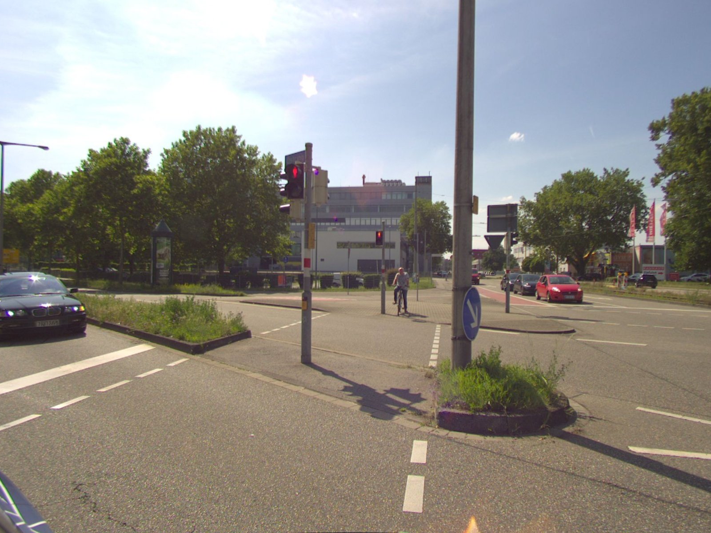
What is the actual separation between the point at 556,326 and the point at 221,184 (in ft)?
117

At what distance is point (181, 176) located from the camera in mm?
44214

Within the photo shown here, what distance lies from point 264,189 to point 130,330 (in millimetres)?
34964

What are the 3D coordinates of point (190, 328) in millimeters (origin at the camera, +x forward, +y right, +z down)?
(8845, -3300, 1202)

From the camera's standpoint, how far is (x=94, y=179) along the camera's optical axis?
36.8 meters

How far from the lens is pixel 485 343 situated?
32.4ft

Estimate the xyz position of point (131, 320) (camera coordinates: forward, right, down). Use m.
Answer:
(10.34, -5.25, 1.21)

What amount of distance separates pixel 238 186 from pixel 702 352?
37.3 meters

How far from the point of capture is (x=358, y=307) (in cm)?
2029

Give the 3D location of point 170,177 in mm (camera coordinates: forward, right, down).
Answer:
(42463, -17751, -8353)

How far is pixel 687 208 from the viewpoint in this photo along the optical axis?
170 feet

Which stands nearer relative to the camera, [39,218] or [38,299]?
[38,299]

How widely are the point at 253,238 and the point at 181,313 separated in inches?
1307

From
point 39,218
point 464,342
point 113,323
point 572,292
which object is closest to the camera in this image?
point 464,342

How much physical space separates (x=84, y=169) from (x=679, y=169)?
217ft

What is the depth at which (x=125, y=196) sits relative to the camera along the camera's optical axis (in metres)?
36.4

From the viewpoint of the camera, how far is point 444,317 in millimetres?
16163

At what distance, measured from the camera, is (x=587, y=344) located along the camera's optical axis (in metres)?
9.72

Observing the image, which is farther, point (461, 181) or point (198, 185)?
point (198, 185)

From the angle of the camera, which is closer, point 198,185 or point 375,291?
point 375,291

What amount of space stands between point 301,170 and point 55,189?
178ft

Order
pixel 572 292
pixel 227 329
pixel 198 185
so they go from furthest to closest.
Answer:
pixel 198 185
pixel 572 292
pixel 227 329

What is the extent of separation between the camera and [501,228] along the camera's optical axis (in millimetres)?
18257
